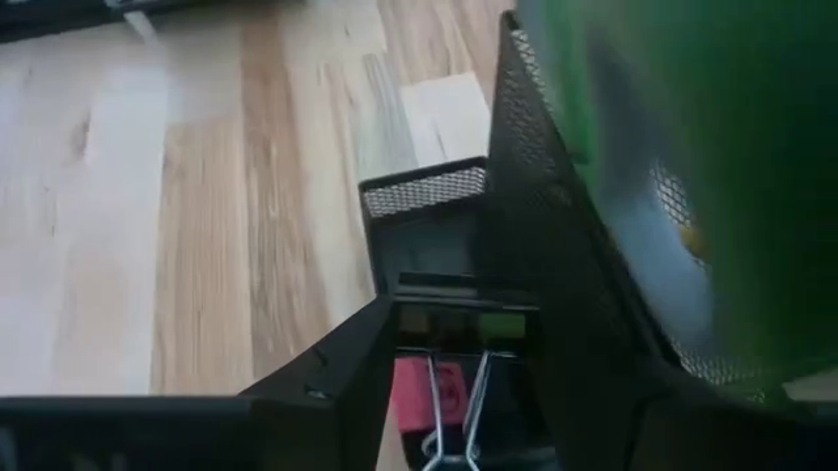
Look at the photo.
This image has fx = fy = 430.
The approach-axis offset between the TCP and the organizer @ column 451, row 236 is 88 mm.
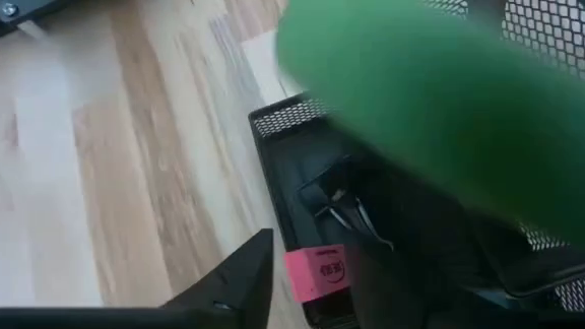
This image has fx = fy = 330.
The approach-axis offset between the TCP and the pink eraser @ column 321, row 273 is 21 mm.
